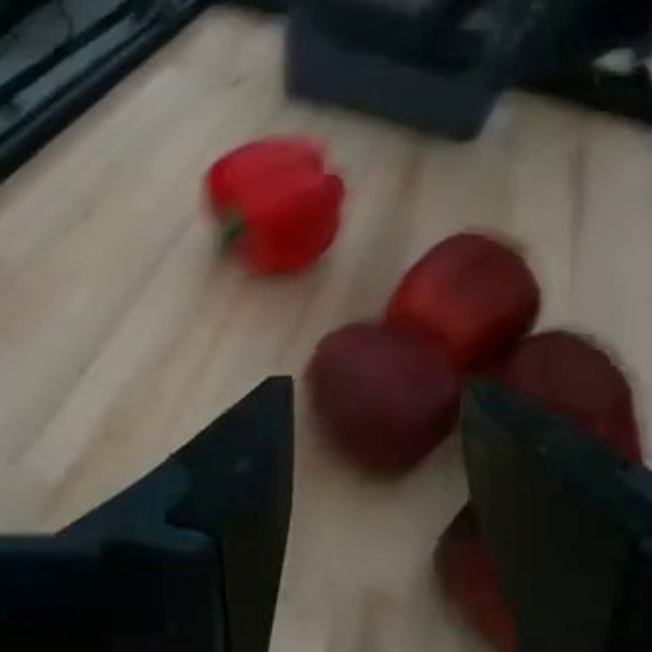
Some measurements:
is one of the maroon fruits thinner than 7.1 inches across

yes

